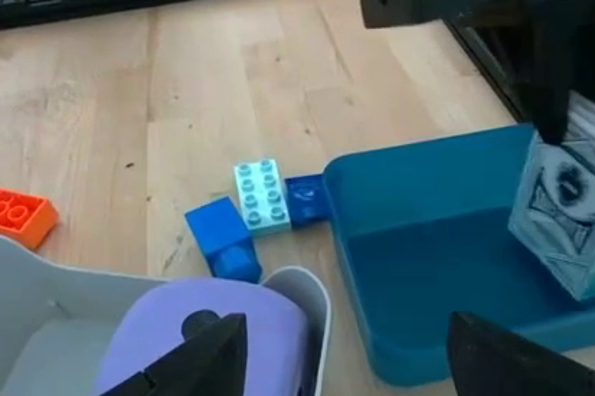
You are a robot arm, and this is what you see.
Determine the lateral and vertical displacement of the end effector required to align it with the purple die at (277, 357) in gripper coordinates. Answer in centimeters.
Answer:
2.0 cm left; 4.7 cm down.
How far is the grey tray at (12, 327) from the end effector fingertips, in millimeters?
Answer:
240 mm.
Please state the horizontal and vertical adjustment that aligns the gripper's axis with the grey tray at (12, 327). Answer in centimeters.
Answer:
17.8 cm left; 8.1 cm down.
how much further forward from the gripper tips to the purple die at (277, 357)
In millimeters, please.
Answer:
60 mm.
